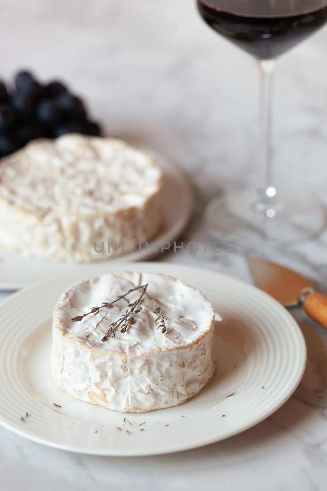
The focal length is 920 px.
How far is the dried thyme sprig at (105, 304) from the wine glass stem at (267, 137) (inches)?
Around 8.8 in
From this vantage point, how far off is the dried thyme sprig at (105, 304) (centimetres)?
Around 47.6 cm
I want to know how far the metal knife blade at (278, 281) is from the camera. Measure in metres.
Around 0.563 m
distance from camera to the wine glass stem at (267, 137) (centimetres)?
Around 64.4 cm
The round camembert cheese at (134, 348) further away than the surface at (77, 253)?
Nope
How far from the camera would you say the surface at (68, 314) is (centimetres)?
Around 47.8 cm
